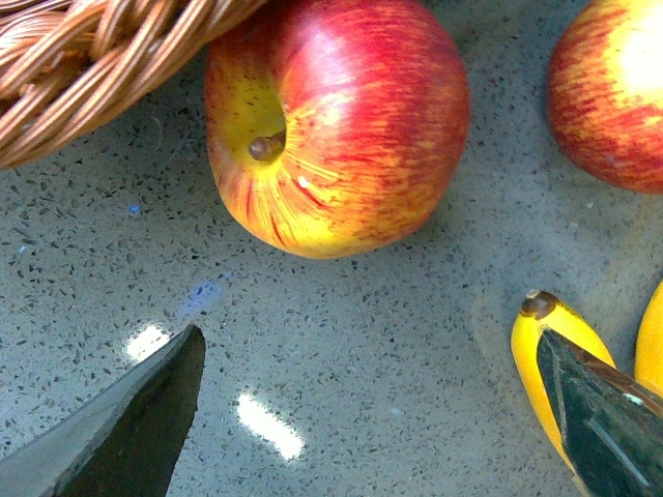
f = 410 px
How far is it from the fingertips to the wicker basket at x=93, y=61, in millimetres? Roughly 81 mm.
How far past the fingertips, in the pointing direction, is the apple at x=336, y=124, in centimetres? 0.8 cm more.
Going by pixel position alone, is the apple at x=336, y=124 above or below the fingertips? The apple at x=336, y=124 appears above the fingertips in the picture.
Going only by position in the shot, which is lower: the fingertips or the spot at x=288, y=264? The fingertips are lower in the shot.
